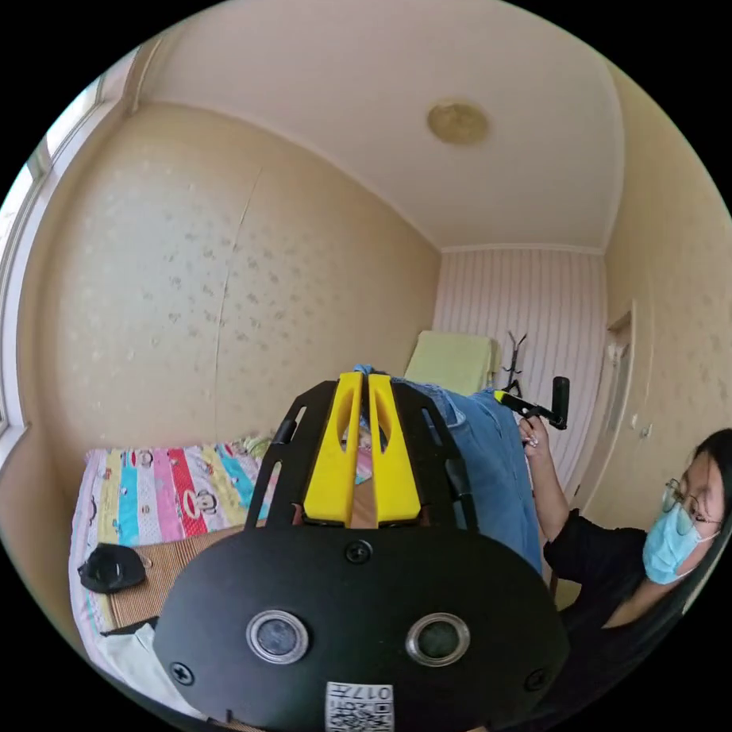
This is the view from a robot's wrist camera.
Compared with the surface at (266, 352), is the surface at (230, 509) closer to the camera?
a) No
b) Yes
b
hey which is further back, the surface at (172, 449) or the surface at (519, 214)
a) the surface at (172, 449)
b) the surface at (519, 214)
b
How far would I have to move to get from the surface at (364, 265) to the surface at (266, 352) in a straight line?
a) 506 cm
b) 123 cm
c) 316 cm
d) 197 cm
b
Tell which is farther away: the surface at (257, 192) or the surface at (364, 310).
a) the surface at (257, 192)
b) the surface at (364, 310)
b
